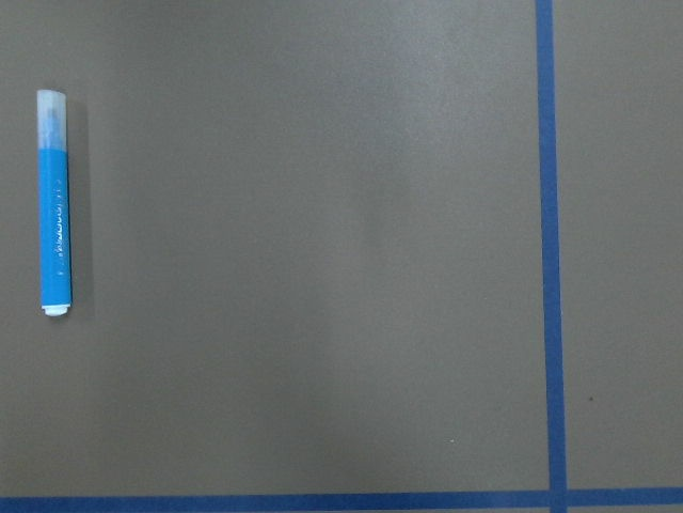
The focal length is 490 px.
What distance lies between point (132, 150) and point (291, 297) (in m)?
0.133

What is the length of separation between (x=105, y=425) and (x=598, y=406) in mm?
294

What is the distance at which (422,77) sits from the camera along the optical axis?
0.300 metres

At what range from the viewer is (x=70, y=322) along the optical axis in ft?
0.980

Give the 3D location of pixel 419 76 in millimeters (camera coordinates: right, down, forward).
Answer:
(48, -109, 301)

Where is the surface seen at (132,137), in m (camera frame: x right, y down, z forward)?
(-0.129, -0.072, 0.303)

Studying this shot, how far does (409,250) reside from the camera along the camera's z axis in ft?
0.972

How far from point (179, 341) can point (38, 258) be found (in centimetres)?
10.1

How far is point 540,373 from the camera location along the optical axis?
0.291 m

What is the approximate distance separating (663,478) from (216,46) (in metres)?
0.372

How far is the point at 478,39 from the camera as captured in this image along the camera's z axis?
0.987 feet

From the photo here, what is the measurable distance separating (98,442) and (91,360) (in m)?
0.049

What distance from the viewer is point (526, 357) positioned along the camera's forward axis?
0.958 ft

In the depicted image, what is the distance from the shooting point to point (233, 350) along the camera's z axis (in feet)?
0.971

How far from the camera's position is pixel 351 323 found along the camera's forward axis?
295 mm

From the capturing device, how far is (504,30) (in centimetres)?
30.1

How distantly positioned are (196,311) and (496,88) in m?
0.227

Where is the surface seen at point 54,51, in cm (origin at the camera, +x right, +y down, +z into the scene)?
(-17.9, -12.7, 30.6)
